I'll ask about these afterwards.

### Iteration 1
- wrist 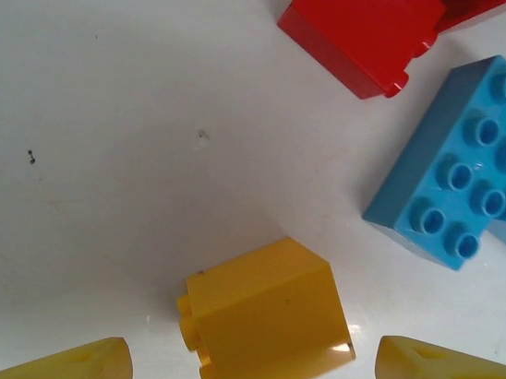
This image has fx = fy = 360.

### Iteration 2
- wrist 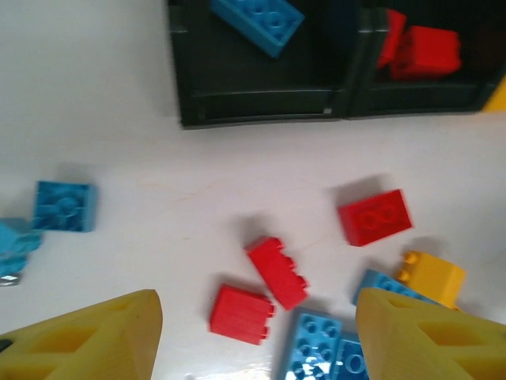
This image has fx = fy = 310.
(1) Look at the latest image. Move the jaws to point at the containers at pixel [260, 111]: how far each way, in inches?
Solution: Move the gripper 0.1 in to the right and 1.1 in up.
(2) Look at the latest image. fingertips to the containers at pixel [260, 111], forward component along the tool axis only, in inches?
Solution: Roughly 5.8 in.
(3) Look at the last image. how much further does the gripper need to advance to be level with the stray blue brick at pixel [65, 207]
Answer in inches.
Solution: The stray blue brick at pixel [65, 207]: 4.2 in.
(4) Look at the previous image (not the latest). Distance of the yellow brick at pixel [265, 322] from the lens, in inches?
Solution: Close to 3.7 in.
